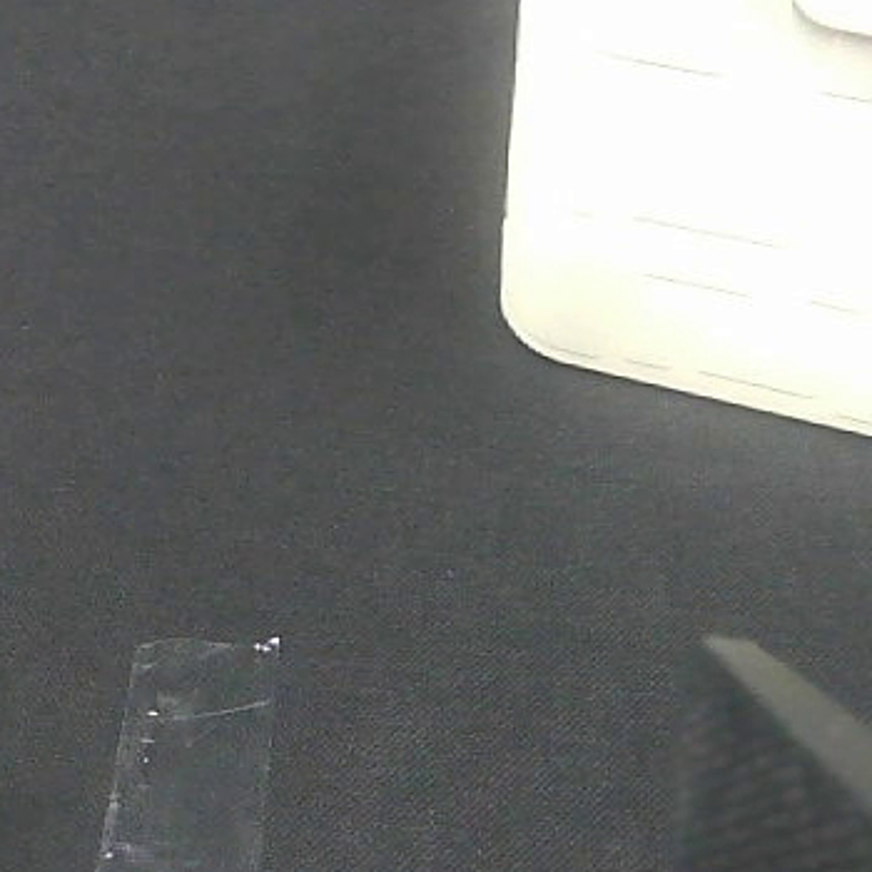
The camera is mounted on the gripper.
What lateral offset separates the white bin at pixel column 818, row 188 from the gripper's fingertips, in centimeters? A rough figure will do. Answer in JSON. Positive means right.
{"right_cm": 14}
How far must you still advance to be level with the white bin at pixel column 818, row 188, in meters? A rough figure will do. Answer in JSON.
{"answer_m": 0.25}
